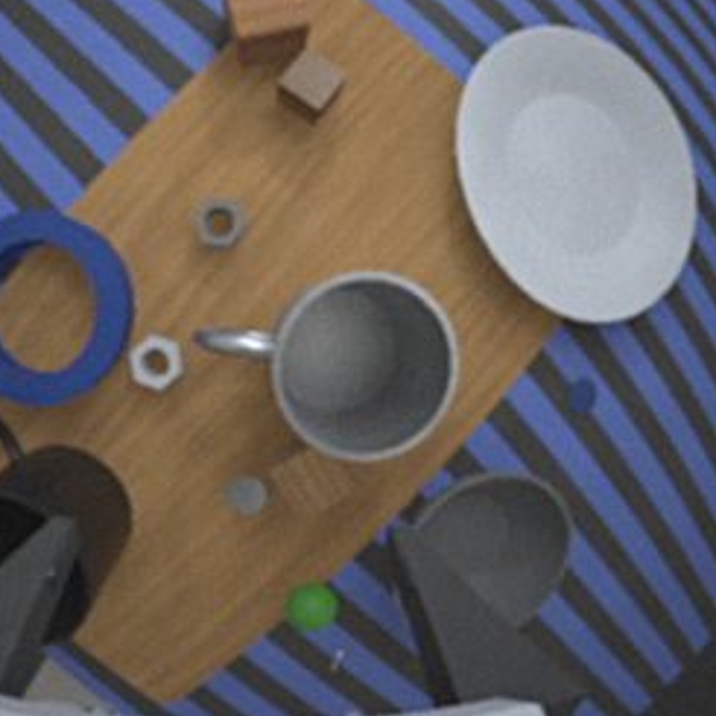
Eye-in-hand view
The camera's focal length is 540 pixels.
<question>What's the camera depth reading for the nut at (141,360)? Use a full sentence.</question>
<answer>Relative to the camera, the nut at (141,360) sits at a depth of 278 mm.</answer>
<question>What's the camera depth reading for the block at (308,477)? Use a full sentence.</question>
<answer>Relative to the camera, the block at (308,477) sits at a depth of 277 mm.</answer>
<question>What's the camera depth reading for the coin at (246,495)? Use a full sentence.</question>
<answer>Relative to the camera, the coin at (246,495) sits at a depth of 304 mm.</answer>
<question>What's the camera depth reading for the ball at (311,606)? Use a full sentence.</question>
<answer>Relative to the camera, the ball at (311,606) sits at a depth of 290 mm.</answer>
